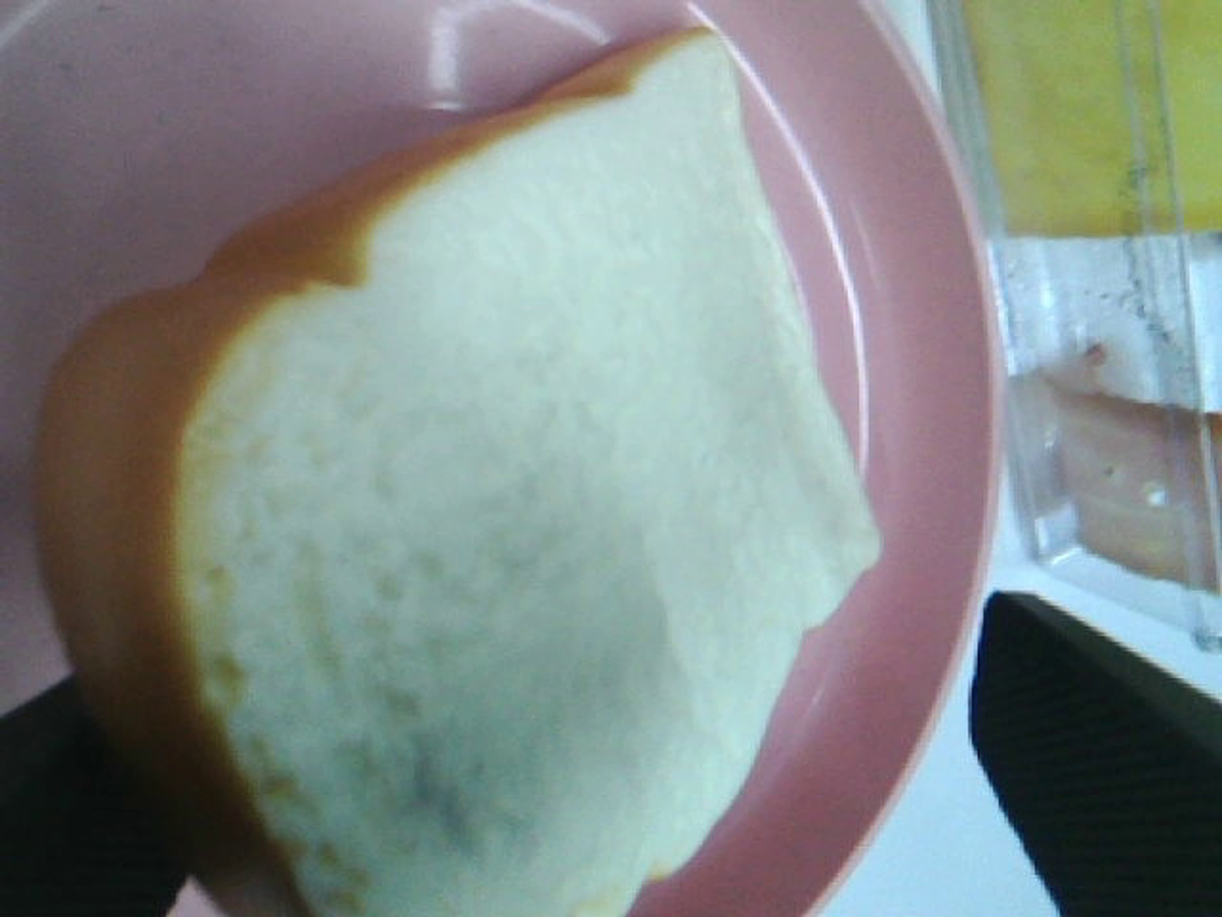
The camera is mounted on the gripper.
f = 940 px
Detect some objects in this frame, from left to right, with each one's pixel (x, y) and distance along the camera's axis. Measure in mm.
- pink plate: [136, 136], 132 mm
- clear plastic container: [1089, 132], 191 mm

